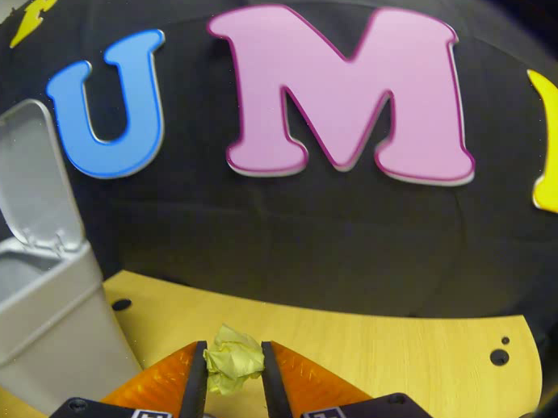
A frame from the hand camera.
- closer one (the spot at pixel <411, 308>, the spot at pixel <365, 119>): the spot at pixel <365, 119>
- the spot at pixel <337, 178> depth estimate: 34.7 centimeters
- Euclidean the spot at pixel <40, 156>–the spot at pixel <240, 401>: 46.1 centimeters
